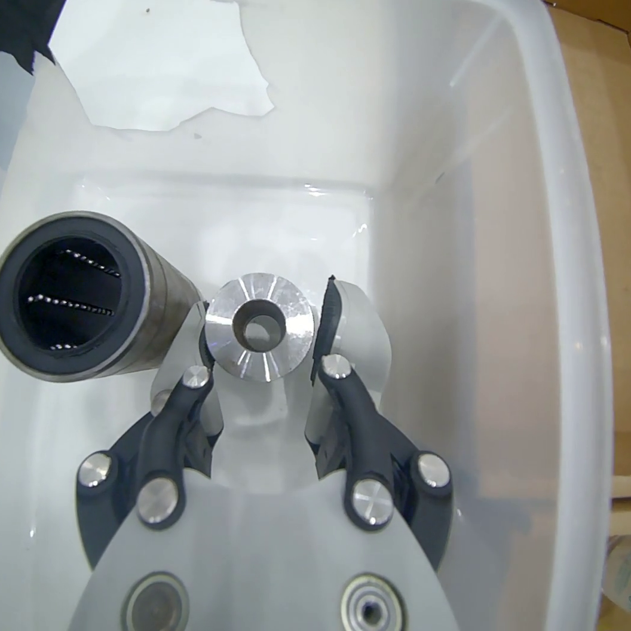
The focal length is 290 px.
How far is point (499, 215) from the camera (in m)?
0.073
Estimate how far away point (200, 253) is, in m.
0.157
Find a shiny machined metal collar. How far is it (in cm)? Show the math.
Pixel: (292, 311)
Opposite edges: (205, 328), (314, 328)
Apparent span = 314 - 205 = 109 px
Real span ≈ 3.9 cm
Depth = focal length · real span / apparent span = 290 · 3.9 / 109 = 10.4 cm
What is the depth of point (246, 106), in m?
0.172
